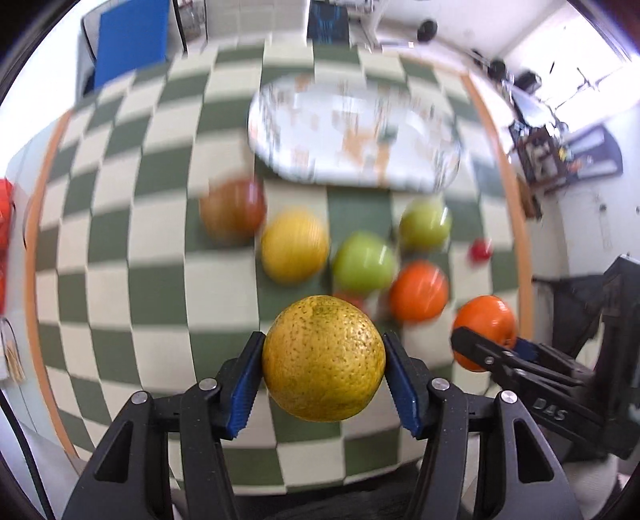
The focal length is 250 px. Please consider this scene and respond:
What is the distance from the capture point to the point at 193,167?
23.9cm

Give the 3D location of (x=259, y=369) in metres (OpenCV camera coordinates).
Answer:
(-0.028, 0.042, 0.099)

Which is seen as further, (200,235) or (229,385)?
(200,235)

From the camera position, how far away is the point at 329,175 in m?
0.241

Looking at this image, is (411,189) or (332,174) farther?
(411,189)

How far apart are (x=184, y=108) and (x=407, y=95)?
1.022 feet

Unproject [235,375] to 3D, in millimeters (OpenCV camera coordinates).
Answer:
(-32, 38, 81)

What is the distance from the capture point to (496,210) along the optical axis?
12.32 inches

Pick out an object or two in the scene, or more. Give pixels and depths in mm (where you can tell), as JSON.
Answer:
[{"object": "smaller green fruit", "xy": [425, 223], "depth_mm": 233}, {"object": "red-brown fruit", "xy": [233, 210], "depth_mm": 193}, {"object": "blue box", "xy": [127, 51]}, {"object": "patterned oval plate", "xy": [352, 135], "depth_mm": 268}, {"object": "yellow citrus", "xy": [295, 244], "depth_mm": 199}, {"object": "checkered table", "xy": [119, 240], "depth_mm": 216}]

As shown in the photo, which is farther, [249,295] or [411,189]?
[411,189]

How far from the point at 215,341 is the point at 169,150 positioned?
236 millimetres

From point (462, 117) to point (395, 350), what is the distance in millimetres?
437

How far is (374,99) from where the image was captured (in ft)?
0.883

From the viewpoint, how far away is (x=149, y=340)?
0.217 metres

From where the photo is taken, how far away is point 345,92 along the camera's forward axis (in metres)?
0.261

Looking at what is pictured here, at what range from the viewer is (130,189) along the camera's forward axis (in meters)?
0.222

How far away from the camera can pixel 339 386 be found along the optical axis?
83 millimetres

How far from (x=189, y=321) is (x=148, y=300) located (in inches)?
2.24
